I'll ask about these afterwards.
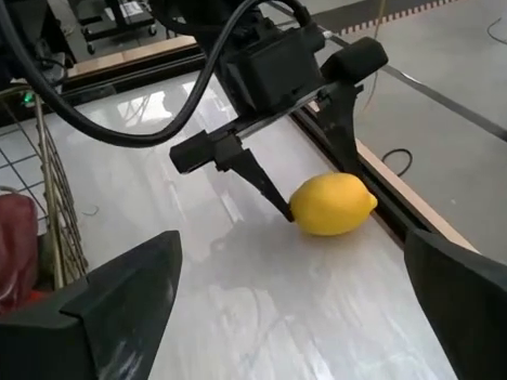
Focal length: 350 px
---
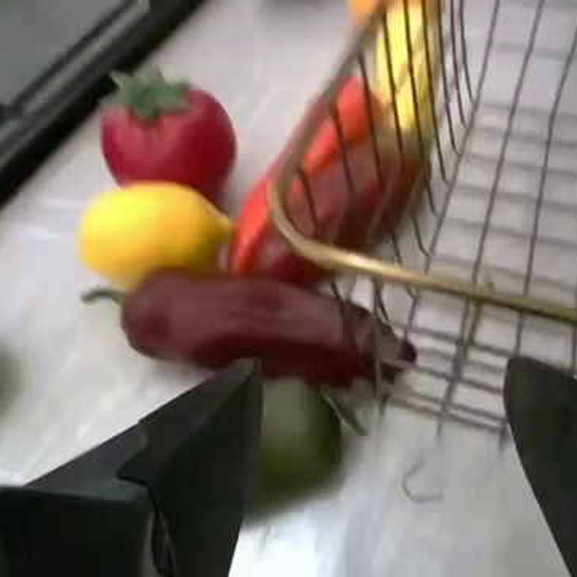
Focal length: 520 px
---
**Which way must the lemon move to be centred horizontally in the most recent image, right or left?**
Right

